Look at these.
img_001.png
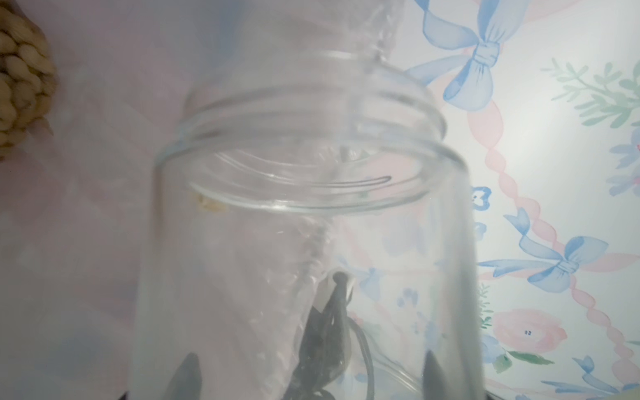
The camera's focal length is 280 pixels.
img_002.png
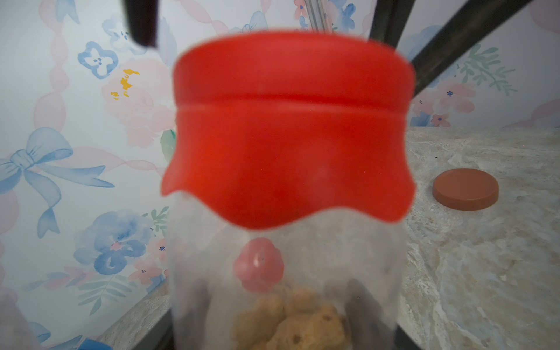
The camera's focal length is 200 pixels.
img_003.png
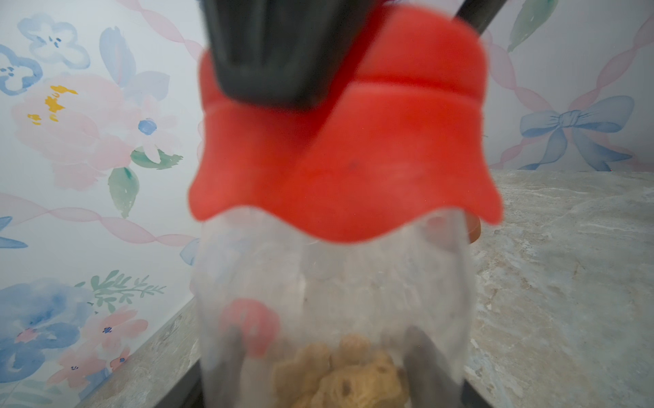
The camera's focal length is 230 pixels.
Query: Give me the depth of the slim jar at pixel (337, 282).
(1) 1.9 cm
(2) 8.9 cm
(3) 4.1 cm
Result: (2)
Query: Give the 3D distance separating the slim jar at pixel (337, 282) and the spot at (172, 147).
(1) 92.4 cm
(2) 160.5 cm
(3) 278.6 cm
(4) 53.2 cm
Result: (4)
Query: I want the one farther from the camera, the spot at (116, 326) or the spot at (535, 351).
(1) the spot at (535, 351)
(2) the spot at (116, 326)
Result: (2)
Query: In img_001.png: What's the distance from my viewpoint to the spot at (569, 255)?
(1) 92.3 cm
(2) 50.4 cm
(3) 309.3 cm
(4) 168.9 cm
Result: (2)
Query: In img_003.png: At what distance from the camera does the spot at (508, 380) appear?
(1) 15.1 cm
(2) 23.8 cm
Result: (2)
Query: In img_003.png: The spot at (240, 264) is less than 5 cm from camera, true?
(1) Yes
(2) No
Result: (2)
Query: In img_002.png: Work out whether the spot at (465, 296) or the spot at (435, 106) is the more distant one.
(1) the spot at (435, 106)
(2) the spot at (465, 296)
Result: (1)
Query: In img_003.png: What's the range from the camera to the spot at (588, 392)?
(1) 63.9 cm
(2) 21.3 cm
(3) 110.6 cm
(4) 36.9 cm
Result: (2)
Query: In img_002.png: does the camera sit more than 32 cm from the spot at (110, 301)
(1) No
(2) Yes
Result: (2)
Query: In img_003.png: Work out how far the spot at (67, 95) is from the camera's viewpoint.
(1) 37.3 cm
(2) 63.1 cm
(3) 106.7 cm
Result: (1)
